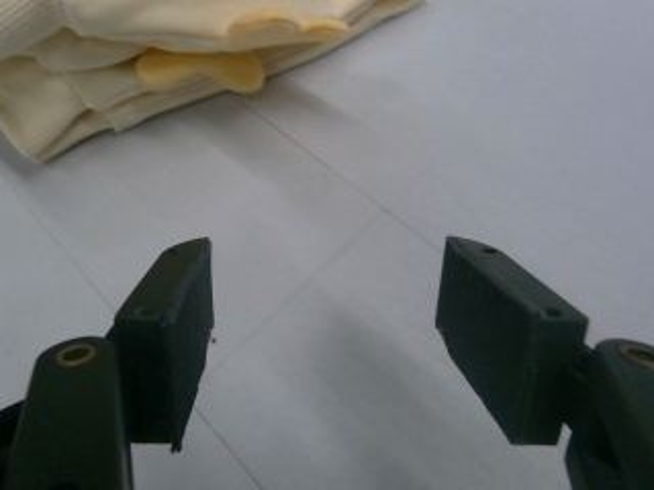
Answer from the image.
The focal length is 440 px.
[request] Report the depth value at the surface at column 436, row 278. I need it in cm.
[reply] I'd estimate 15.6 centimeters.
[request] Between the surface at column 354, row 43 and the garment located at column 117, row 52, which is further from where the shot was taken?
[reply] I'd go with the surface at column 354, row 43.
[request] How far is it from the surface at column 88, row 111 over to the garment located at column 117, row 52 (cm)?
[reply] Around 2.9 centimeters, point to point.
